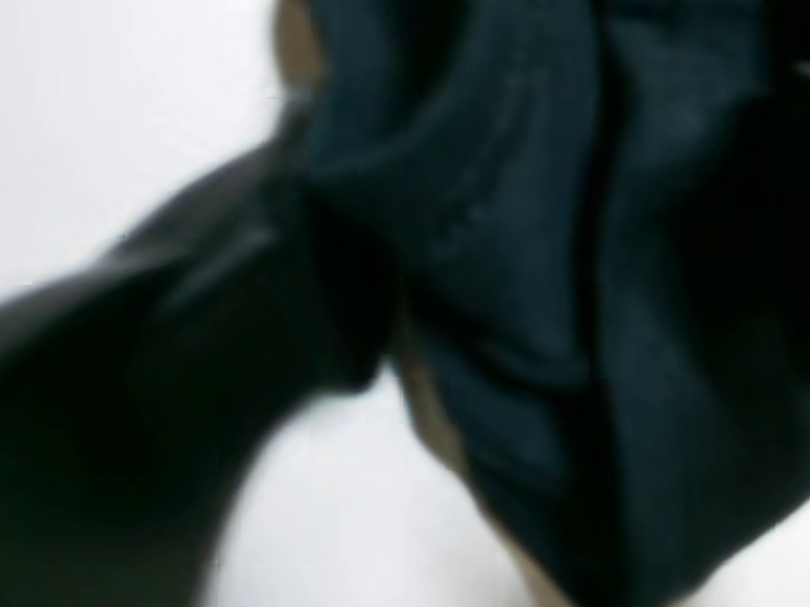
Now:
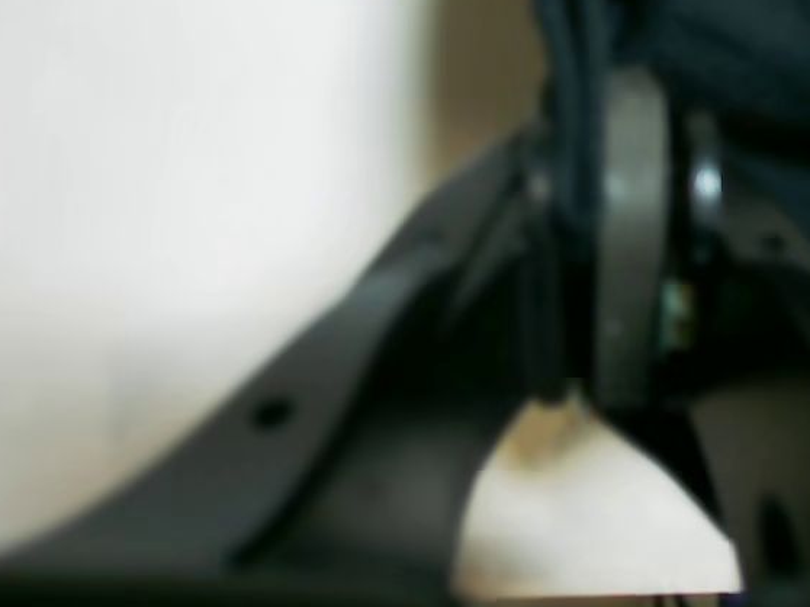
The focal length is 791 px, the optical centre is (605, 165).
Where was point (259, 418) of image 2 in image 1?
on the gripper
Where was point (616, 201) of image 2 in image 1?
moved
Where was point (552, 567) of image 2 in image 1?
out of view
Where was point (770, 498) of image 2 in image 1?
on the gripper
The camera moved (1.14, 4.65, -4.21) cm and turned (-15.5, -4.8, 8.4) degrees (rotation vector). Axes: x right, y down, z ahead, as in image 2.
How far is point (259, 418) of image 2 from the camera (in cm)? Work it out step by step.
Same point in image 1: it moves with the camera, so can't triangulate
Depth ~ 6.5 cm
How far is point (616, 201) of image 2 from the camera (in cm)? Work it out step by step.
Same point in image 1: it moved, so can't triangulate
Depth ~ 10.2 cm
